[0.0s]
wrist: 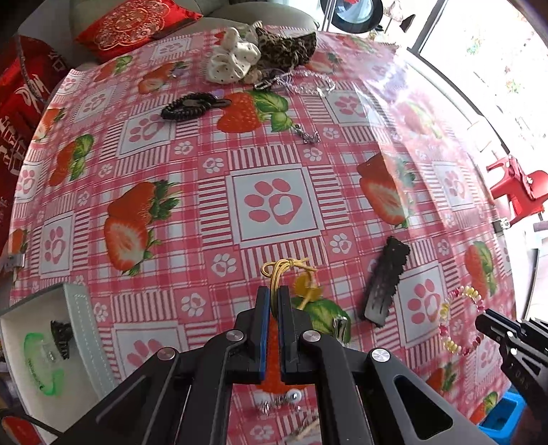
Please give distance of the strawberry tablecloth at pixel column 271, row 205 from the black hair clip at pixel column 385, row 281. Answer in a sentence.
The 3D distance between the strawberry tablecloth at pixel column 271, row 205 and the black hair clip at pixel column 385, row 281 comes to 4.7 inches.
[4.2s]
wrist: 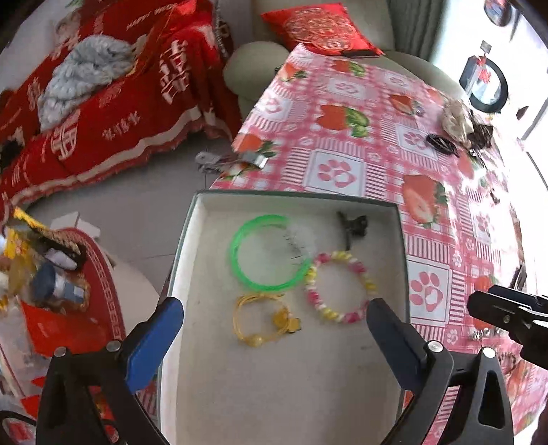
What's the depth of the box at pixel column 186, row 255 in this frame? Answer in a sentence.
The depth of the box at pixel column 186, row 255 is 7.9 inches.
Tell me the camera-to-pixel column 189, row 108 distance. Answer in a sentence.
The range from the camera to pixel column 189, row 108 is 30.4 inches.
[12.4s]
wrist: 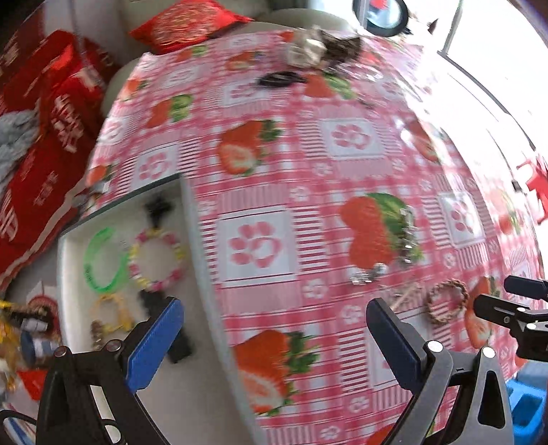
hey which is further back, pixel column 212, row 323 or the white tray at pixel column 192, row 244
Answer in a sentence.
In this photo, of pixel column 212, row 323 and the white tray at pixel column 192, row 244, the more distant one is the white tray at pixel column 192, row 244.
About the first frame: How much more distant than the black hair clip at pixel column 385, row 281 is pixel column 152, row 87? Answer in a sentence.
The difference in camera distance, pixel column 152, row 87 minus the black hair clip at pixel column 385, row 281, is 2.9 inches.
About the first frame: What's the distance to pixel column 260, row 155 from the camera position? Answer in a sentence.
Seen from the camera, pixel column 260, row 155 lies at a depth of 8.2 inches.
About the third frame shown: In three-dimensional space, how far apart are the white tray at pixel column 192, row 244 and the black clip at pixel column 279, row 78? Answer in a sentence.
A straight line from the white tray at pixel column 192, row 244 to the black clip at pixel column 279, row 78 would be 11.1 inches long.
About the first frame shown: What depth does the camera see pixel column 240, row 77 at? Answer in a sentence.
The depth of pixel column 240, row 77 is 9.3 inches.
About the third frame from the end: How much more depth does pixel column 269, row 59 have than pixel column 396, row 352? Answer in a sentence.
The additional distance from the camera to pixel column 269, row 59, beyond pixel column 396, row 352, is 3.9 inches.
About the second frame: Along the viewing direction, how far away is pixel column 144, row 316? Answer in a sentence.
The distance from the camera to pixel column 144, row 316 is 18.5 inches.
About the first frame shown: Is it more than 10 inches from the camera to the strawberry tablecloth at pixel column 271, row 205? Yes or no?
No
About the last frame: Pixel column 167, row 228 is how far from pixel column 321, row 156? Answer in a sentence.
The estimated distance from pixel column 167, row 228 to pixel column 321, row 156 is 7.3 inches.
